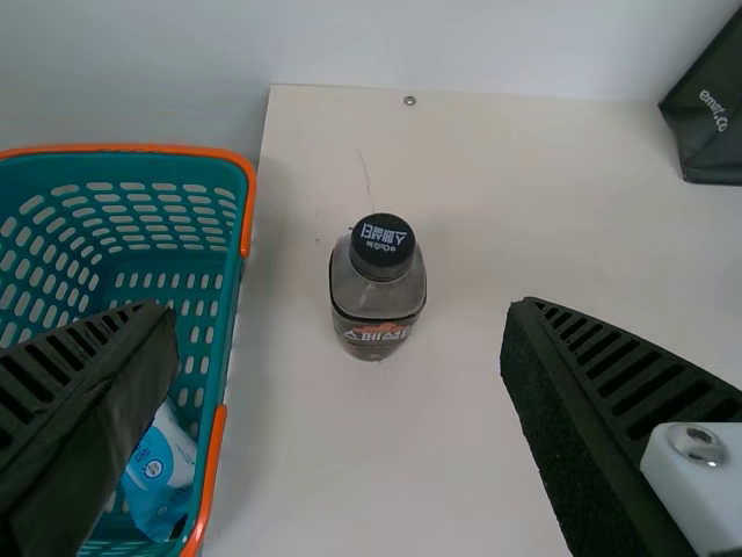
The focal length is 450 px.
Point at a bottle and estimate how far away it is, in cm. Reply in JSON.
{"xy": [379, 291], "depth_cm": 28.2}
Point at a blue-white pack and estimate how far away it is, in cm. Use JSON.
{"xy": [160, 469], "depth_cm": 43.2}
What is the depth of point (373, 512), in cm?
35.6
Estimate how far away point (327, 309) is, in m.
0.428
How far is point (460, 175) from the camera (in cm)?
50.2
